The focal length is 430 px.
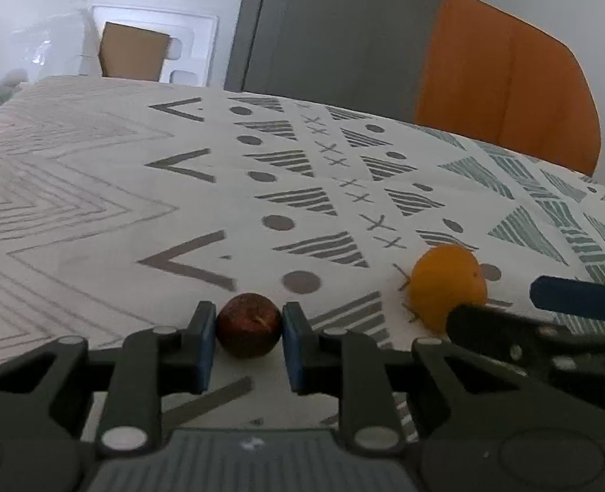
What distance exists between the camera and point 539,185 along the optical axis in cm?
41.6

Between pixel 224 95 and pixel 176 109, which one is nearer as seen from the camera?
pixel 176 109

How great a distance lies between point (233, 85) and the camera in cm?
153.4

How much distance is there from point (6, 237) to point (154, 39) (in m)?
1.404

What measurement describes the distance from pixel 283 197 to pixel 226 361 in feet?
0.409

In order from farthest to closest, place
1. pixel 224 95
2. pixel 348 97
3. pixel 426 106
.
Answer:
pixel 348 97, pixel 426 106, pixel 224 95

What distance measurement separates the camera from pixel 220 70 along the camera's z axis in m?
1.492

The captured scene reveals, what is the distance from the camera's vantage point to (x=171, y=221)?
0.713 feet

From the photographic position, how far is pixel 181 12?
1.319m

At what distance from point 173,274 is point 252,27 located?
4.777 ft

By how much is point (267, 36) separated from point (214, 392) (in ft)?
5.000

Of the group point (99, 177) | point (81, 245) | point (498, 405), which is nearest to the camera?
point (498, 405)

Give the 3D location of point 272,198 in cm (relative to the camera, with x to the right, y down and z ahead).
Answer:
(-1.8, -2.8, 25.6)

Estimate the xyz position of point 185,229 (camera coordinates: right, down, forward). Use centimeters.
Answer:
(-6.0, -0.8, 21.5)

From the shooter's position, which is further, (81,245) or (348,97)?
(348,97)

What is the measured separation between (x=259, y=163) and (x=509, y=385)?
23.5 cm

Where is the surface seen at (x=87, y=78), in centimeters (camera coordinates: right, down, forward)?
(-19.0, -14.8, 32.8)

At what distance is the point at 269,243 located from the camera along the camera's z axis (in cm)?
22.4

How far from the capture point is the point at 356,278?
0.218 metres

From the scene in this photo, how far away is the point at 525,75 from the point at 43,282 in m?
0.844

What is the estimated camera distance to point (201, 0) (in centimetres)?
130.7

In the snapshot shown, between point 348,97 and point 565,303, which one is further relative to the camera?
point 348,97

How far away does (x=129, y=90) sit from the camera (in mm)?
326
